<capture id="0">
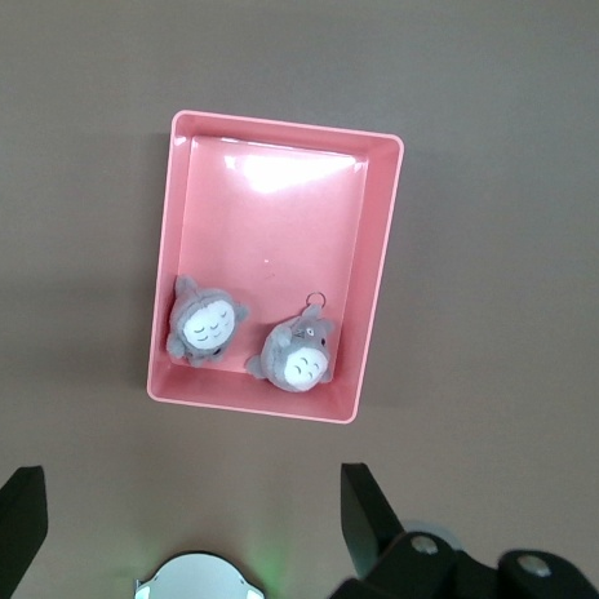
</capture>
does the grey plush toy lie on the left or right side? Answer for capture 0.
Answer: Left.
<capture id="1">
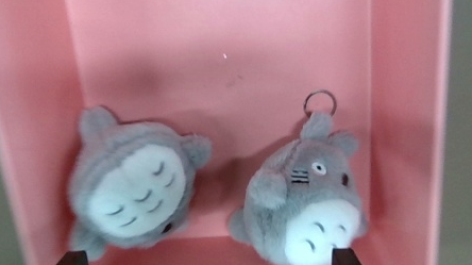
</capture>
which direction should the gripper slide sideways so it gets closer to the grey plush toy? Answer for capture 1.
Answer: Left.
